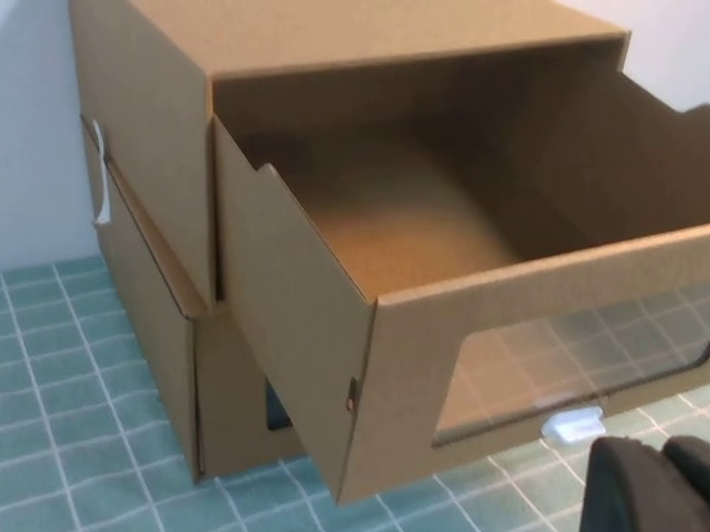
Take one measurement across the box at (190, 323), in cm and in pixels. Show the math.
Actual span ≈ 19.0 cm
Edges: (144, 209), (249, 467)
Span in pixels = √((249 - 144)² + (467 - 209)²) = 279 px
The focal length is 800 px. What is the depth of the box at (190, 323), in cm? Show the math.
Depth = focal length × actual span / span in pixels = 800 × 19.0 / 279 = 54.5 cm
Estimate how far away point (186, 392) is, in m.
0.51
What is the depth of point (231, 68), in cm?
40.3
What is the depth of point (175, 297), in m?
0.48
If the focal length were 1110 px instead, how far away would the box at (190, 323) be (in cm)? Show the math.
Depth = focal length × actual span / span in pixels = 1110 × 19.0 / 279 = 75.6 cm
